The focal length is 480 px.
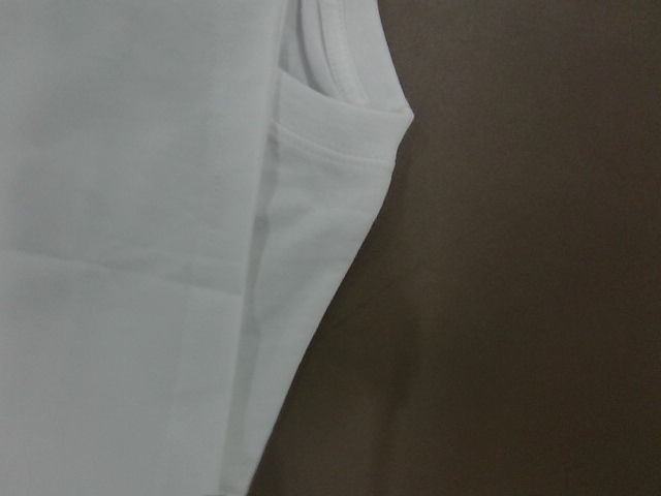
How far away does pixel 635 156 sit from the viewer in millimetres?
228

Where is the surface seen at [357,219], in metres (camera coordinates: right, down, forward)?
(0.011, -0.012, 0.205)

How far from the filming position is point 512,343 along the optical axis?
0.705 feet

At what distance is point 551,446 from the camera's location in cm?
21.5

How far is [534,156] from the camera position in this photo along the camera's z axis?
0.220 metres

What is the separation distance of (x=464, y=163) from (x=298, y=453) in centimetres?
14.4

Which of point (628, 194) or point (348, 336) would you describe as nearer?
point (348, 336)

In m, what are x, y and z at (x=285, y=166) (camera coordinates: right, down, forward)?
(-0.020, -0.034, 0.202)

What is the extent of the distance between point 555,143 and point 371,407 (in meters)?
0.146

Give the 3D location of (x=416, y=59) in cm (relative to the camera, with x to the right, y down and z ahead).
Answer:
(3.8, -8.3, 21.3)

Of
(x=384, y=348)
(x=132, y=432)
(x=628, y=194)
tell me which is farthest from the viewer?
(x=628, y=194)

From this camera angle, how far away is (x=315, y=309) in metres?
0.201

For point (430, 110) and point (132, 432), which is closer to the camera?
point (132, 432)

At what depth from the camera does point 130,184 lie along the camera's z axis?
19.1 cm

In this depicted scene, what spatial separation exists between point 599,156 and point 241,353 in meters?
0.187

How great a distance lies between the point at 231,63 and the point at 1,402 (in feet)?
0.521

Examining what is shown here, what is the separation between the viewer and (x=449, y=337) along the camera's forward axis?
0.211 m

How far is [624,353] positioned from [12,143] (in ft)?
0.911

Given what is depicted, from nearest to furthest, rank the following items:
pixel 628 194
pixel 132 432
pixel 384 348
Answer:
pixel 132 432 → pixel 384 348 → pixel 628 194

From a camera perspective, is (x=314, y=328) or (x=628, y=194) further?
(x=628, y=194)

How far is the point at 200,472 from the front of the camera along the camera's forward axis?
184 millimetres

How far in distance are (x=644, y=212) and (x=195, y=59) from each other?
21.6 cm

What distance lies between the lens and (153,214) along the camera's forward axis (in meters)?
0.191
